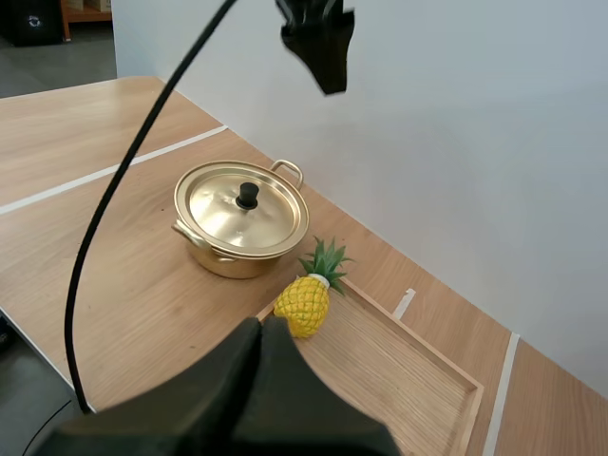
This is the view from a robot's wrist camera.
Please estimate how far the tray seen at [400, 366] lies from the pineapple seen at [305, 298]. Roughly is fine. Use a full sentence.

The estimated distance from the pineapple seen at [305, 298] to the tray seen at [400, 366] is 15 cm.

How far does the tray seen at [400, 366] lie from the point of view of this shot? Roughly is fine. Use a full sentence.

The camera is separated from the tray seen at [400, 366] by 45 cm.

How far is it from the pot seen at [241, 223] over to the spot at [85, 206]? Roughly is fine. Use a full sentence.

The real-world distance between the pot seen at [241, 223] and the spot at [85, 206] is approximately 21 cm.

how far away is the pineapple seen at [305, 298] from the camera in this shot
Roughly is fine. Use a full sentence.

The pineapple seen at [305, 298] has a depth from the camera of 40 cm.

